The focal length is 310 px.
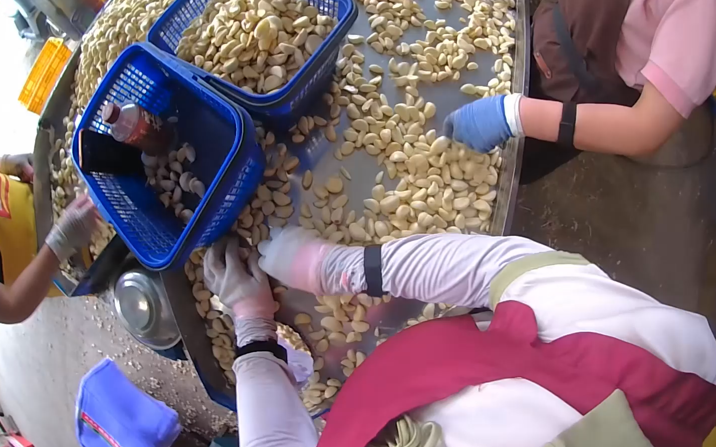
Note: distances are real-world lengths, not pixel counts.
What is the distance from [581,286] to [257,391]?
38.9 centimetres

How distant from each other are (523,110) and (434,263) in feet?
0.834

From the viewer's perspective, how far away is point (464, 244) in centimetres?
34.0

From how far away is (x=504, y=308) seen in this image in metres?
0.266

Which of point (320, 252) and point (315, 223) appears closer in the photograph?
point (320, 252)

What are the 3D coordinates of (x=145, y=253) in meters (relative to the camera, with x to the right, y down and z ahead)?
(-0.273, 0.046, 0.324)

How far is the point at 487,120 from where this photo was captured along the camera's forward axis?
411mm

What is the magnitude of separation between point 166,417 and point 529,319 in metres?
1.577

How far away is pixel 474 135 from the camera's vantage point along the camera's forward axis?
43.0 centimetres

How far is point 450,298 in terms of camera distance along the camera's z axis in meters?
0.346

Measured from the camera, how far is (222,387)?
0.465m

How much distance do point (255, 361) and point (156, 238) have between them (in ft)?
0.744

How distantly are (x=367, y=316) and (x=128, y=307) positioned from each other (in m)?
0.455

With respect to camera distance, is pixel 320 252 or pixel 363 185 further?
pixel 363 185

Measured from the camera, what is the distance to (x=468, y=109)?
0.436m

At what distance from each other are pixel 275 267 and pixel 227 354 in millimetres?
241

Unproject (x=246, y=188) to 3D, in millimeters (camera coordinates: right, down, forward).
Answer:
(-159, -48, 416)

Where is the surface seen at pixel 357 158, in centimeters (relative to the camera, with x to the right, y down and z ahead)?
(-0.1, -11.1, 52.1)

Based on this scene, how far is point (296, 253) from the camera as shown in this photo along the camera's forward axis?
0.406 meters

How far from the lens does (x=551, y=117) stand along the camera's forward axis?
34.5 cm
